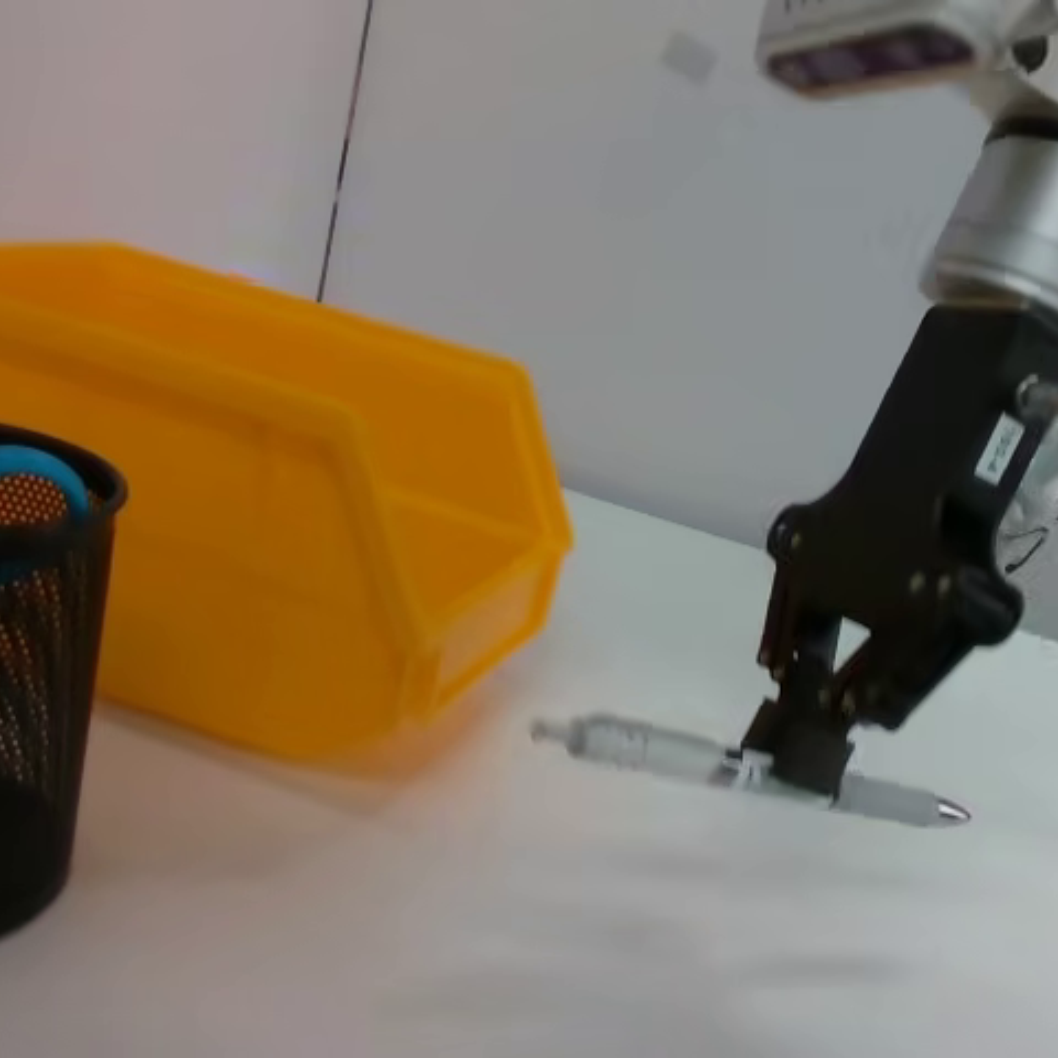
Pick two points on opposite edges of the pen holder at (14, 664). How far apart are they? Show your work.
True span ≈ 11.7 cm
Edges: (36, 435), (36, 915)
Apparent span = 915 - 435 = 480 px
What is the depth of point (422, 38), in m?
0.789
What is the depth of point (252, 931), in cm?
34.1
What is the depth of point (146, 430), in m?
0.396
